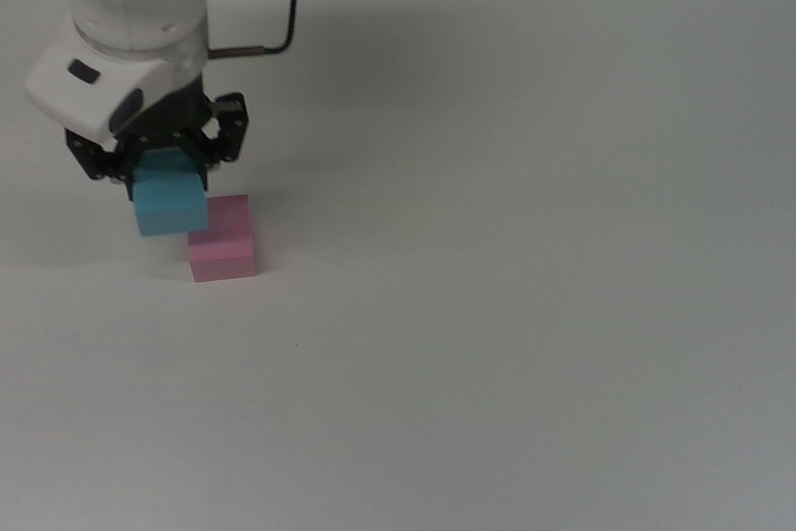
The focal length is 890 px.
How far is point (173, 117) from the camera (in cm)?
62.8
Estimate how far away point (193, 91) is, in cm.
62.6
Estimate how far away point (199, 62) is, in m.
0.60
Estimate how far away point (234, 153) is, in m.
0.72
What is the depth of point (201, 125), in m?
0.68
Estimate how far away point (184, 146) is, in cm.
69.4
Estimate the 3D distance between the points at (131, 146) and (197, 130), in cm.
5.2
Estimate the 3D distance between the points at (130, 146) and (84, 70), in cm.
12.4
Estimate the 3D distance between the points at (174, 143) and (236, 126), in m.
0.05
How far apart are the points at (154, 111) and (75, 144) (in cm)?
8.8
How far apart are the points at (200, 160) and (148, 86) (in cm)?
16.1
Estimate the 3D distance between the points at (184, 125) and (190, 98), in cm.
2.5
